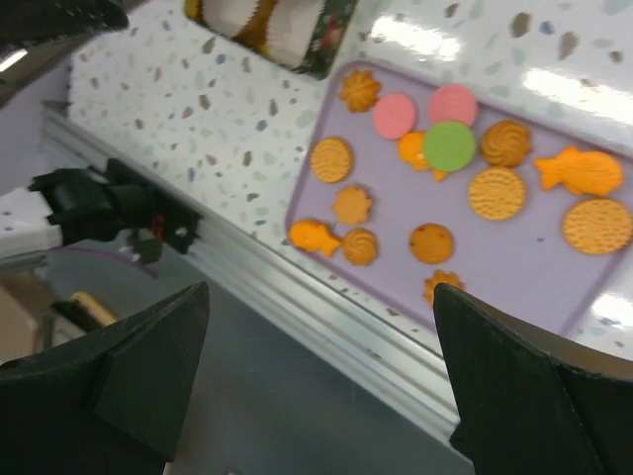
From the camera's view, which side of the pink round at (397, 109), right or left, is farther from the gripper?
right
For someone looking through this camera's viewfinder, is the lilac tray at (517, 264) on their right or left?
right
